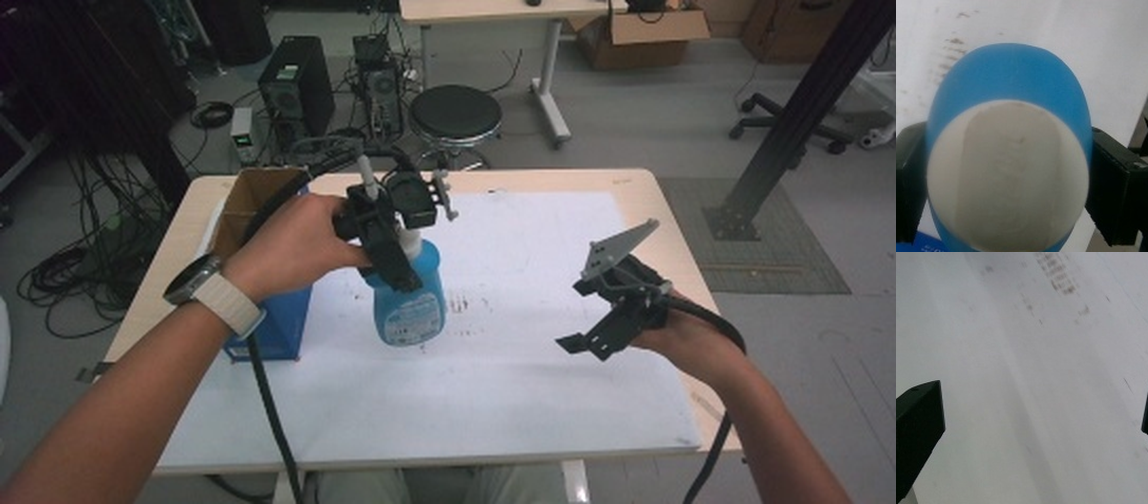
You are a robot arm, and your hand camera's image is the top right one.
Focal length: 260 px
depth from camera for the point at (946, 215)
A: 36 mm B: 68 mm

B

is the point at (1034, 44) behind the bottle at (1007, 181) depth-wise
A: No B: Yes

B

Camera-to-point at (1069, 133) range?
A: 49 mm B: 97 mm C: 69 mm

C

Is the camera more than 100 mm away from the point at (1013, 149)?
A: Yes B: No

B

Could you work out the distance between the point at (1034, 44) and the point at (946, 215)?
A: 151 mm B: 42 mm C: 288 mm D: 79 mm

C

